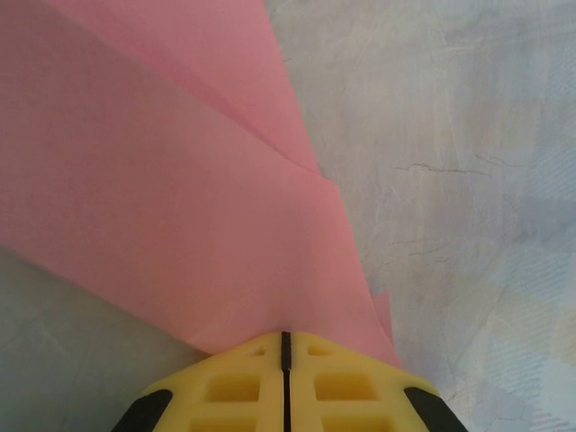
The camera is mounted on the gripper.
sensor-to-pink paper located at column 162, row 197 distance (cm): 6.8
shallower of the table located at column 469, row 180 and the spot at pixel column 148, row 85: spot at pixel column 148, row 85
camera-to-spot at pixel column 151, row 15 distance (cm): 6.2
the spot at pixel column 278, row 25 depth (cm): 7.8
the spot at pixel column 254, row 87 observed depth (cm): 7.7
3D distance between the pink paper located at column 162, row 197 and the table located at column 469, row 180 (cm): 12.9
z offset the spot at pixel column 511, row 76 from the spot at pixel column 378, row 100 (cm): 5.3
